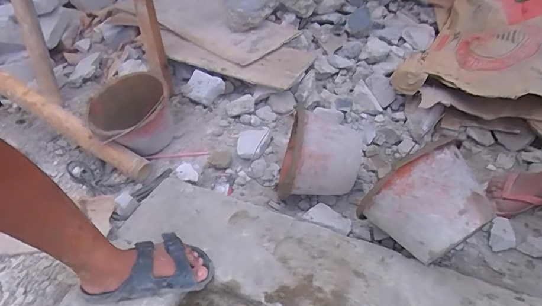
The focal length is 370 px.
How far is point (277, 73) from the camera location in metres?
1.237

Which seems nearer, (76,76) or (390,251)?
(390,251)

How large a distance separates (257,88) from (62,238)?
80.0 cm

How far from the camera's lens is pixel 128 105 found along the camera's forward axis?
115.4 centimetres

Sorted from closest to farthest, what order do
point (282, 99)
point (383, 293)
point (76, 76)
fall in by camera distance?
point (383, 293), point (282, 99), point (76, 76)

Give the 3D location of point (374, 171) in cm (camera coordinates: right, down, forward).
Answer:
(28.9, 5.0, 102.7)

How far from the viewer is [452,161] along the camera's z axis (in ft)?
2.260

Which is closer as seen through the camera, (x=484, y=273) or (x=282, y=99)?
(x=484, y=273)

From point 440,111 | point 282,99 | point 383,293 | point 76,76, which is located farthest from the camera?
point 76,76

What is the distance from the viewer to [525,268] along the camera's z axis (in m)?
0.795

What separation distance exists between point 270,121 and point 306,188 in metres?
0.412

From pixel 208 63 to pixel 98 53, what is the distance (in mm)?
677

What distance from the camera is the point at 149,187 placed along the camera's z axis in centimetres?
105.7

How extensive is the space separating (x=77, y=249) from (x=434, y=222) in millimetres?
633

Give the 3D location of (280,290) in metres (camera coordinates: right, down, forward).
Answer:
(0.017, 0.261, 0.700)

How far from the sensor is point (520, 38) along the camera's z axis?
4.119ft

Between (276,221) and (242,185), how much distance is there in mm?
215

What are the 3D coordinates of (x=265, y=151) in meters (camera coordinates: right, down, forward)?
(-0.017, -0.004, 1.091)

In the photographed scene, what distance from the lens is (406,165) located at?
2.227ft

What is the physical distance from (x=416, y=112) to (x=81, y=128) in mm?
1007

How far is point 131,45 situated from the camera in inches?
63.44

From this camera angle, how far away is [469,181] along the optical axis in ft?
2.302
